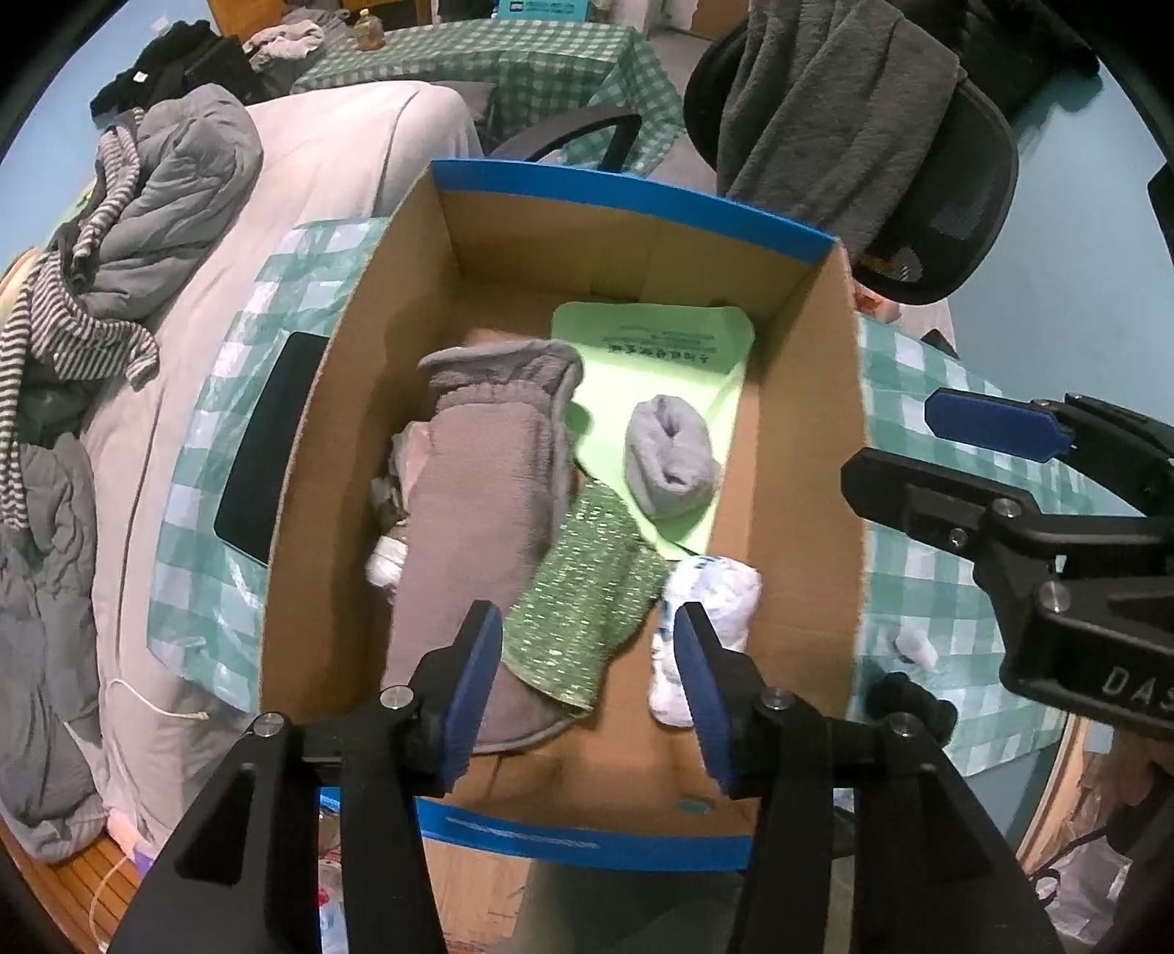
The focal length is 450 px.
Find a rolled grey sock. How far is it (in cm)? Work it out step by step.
Location: (668, 456)
Endpoints: (625, 469), (710, 441)
Size in pixels = sqrt((710 - 625)^2 + (469 - 441)^2) = 89 px
Actual size: about 4.9 cm
Distance from the camera = focal length * actual size / size in pixels = 450 * 4.9 / 89 = 24.8 cm
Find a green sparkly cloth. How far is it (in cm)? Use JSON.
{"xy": [588, 602], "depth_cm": 21.0}
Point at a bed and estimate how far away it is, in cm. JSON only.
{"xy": [309, 177], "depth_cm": 59.3}
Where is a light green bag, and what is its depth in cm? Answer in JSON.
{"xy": [661, 346], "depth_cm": 28.5}
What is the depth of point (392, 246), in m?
0.182
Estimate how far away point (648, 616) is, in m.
0.255
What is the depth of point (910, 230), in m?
0.398
